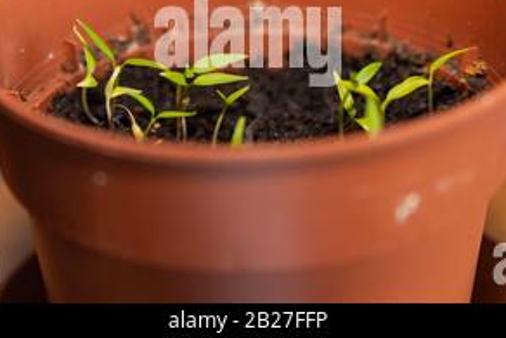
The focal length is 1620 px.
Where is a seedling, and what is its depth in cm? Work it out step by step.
Position in the image: (116, 75)
Edges: (82, 21), (137, 127)
Size in pixels = sqrt((137 - 82)^2 + (127 - 21)^2) = 119 px
Physical size ≈ 3.0 cm
Distance from the camera = focal length * physical size / size in pixels = 1620 * 3.0 / 119 = 40.8 cm
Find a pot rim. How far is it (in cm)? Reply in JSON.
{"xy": [269, 148], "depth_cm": 33.9}
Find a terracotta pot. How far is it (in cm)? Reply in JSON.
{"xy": [260, 191], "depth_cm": 34.2}
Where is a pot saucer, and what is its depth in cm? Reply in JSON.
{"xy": [482, 290], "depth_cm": 42.2}
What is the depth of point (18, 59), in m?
0.406
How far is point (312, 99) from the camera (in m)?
0.422
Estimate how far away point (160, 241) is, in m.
0.352
